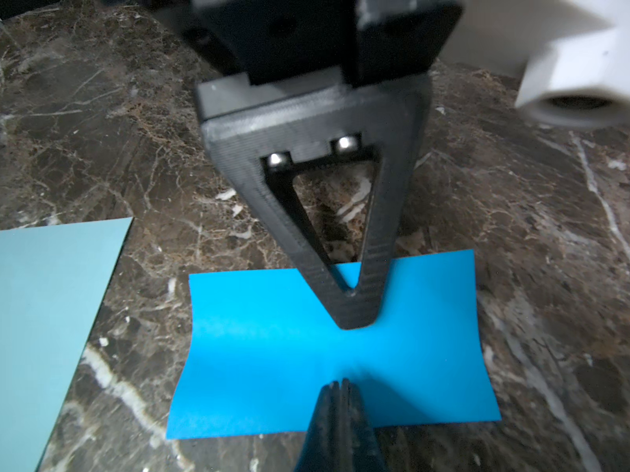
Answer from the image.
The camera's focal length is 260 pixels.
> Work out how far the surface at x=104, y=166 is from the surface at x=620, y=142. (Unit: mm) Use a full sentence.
The real-world distance between the surface at x=104, y=166 and the surface at x=620, y=142 is approximately 324 millimeters.
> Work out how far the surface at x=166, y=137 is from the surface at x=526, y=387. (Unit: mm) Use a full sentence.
The real-world distance between the surface at x=166, y=137 and the surface at x=526, y=387 is approximately 243 millimeters.
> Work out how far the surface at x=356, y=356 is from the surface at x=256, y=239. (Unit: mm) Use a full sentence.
The real-world distance between the surface at x=356, y=356 and the surface at x=256, y=239 is approximately 76 millimeters.
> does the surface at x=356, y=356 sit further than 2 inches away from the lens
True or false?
true
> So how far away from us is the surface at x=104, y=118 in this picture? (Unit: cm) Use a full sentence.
The surface at x=104, y=118 has a depth from the camera of 22.0 centimeters.
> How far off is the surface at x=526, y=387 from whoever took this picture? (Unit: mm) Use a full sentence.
The surface at x=526, y=387 appears at a camera distance of 92 millimeters.
